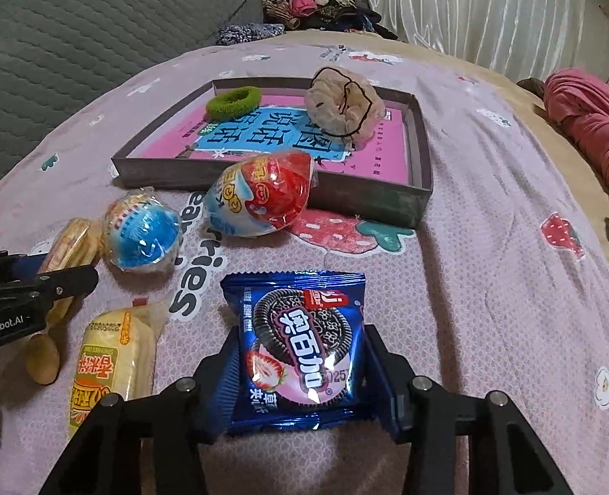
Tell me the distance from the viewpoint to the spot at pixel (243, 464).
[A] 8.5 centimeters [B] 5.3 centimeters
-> [A] 8.5 centimeters
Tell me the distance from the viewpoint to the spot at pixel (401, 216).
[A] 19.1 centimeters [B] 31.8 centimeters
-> [A] 19.1 centimeters
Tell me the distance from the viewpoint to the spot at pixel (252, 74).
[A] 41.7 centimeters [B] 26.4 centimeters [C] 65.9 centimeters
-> [A] 41.7 centimeters
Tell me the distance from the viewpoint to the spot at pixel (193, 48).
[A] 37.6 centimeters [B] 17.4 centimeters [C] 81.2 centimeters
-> [C] 81.2 centimeters
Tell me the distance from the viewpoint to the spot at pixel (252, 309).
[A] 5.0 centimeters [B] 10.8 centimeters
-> [B] 10.8 centimeters
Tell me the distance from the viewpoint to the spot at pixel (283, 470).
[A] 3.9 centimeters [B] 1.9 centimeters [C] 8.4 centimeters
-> [C] 8.4 centimeters
